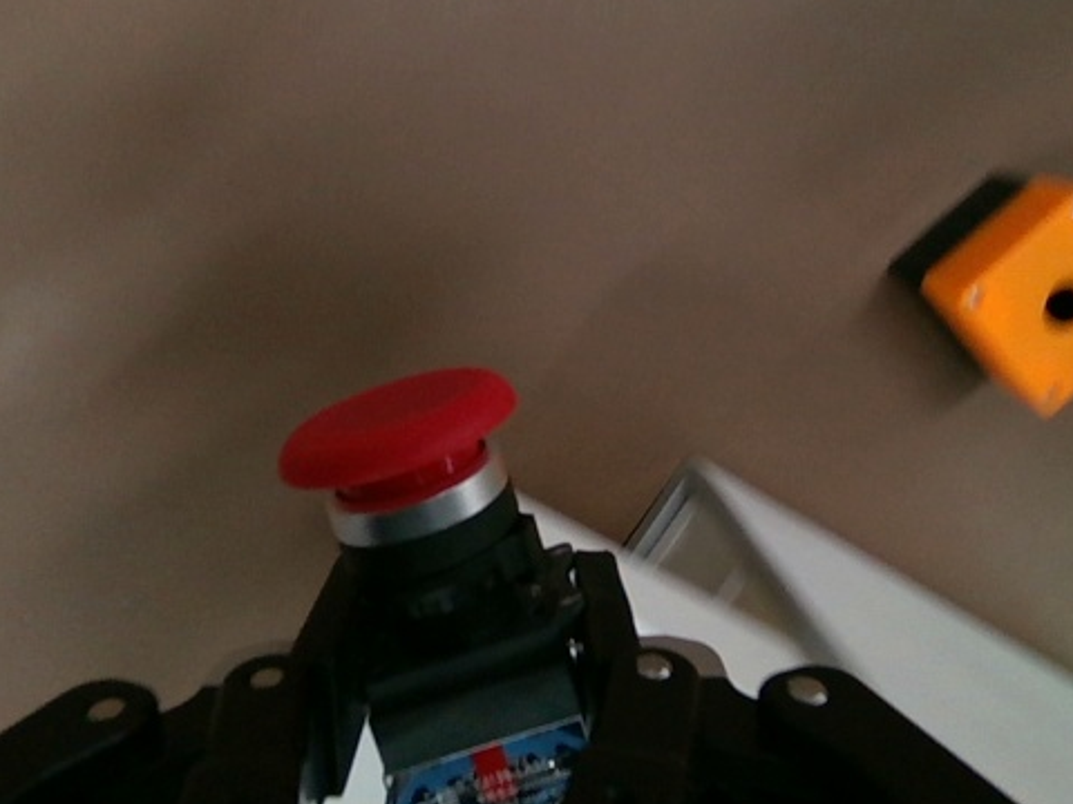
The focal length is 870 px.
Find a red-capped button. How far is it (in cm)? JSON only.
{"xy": [396, 445], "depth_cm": 12.8}
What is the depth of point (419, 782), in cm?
13.1
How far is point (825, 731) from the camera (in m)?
0.10
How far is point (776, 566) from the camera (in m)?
0.35
